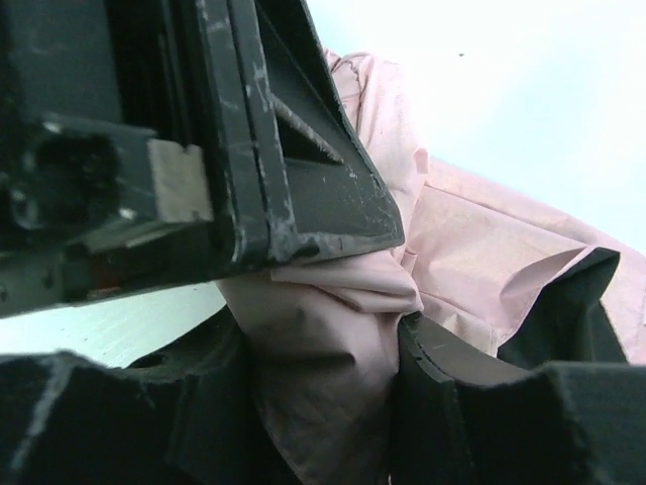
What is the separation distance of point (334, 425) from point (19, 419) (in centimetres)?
6.8

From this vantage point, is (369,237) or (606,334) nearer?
(369,237)

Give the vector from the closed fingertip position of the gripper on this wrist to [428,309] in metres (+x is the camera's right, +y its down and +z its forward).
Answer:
(0.044, 0.010, 0.017)

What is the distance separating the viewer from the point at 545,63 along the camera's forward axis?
0.198 metres

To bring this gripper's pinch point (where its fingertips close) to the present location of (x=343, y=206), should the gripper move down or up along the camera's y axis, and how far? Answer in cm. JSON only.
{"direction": "up", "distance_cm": 2.6}

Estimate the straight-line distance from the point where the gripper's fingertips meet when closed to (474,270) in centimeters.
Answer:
6.8

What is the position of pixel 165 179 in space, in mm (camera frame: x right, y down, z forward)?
(-19, -8, 47)

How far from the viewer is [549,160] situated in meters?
0.190

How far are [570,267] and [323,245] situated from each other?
0.474ft

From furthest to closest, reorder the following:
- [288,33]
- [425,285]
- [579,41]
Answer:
[579,41] → [425,285] → [288,33]

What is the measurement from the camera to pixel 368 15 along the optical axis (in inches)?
7.12

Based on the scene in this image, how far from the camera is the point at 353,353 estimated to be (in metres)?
0.082

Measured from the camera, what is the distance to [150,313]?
0.146 m

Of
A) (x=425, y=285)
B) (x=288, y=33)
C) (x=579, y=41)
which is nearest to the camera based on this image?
(x=288, y=33)

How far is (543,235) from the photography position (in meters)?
0.177

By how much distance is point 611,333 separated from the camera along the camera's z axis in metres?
0.179

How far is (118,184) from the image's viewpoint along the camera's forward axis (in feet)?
0.135

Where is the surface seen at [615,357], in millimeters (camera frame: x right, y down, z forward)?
(132, 51, 179)

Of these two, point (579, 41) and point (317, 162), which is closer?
point (317, 162)

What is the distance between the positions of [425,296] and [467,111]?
9.0 cm

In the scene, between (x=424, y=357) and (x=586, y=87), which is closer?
(x=424, y=357)

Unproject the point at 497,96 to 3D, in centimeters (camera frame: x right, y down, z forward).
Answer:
(8.2, -7.2, 18.9)

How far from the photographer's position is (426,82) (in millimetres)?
182

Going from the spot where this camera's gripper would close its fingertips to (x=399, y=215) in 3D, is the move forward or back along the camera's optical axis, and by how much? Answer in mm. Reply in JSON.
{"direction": "back", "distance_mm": 29}

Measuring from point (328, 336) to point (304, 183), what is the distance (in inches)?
1.39

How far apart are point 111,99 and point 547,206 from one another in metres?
0.187

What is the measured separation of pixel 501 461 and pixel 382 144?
12.0cm
